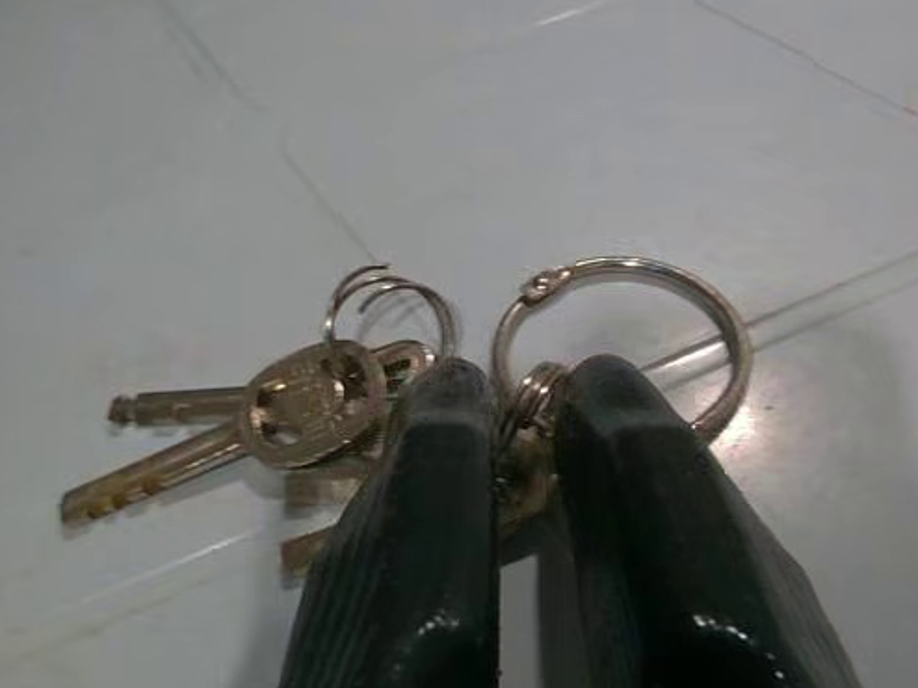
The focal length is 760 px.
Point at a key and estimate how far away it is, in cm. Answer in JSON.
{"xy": [318, 400], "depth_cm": 12.3}
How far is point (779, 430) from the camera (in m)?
0.107
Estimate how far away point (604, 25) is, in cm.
19.0
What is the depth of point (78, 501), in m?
0.118
